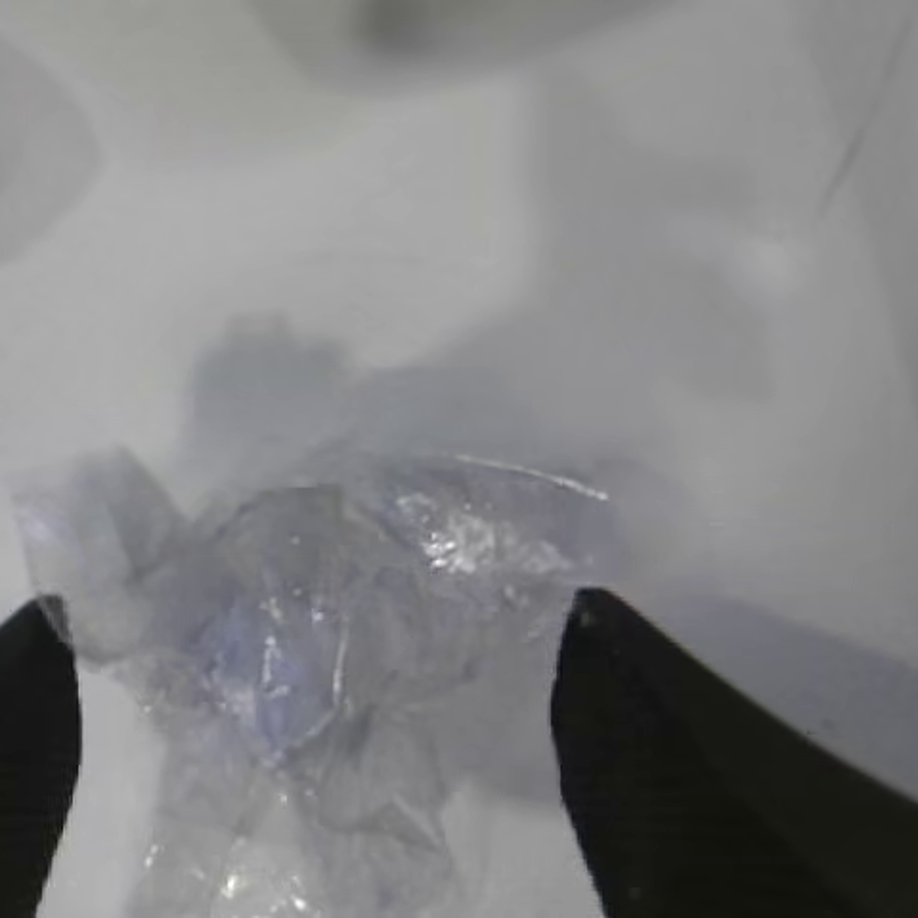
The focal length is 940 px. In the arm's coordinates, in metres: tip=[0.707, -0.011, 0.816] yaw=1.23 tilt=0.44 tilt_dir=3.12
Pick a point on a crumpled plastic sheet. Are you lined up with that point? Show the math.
Crumpled plastic sheet: at (320, 632)
Going straight down, the gripper lands at: (317, 611)
Gap right in the picture ≈ 0.001 m
Gap up in the picture ≈ -0.003 m
Picture right, in the arm's axes = (cos(yaw), sin(yaw)) = (cos(1.23), sin(1.23)) = (0.334, 0.942)
Picture up, in the arm's axes = (-sin(yaw), cos(yaw)) = (-0.942, 0.334)
Move = gap right × picture right + gap up × picture up = 0.001 × (0.334, 0.942) + (-0.003) × (-0.942, 0.334) = (0.003, 0.000) m
Goal = tip + move = (0.707, -0.011) + (0.003, 0.000) = (0.710, -0.011) m
Length of the move = √(0.003² + 0.000²) = 0.003 m
Lined up (within 0.02 m)? 0.003 < 0.02, so yes
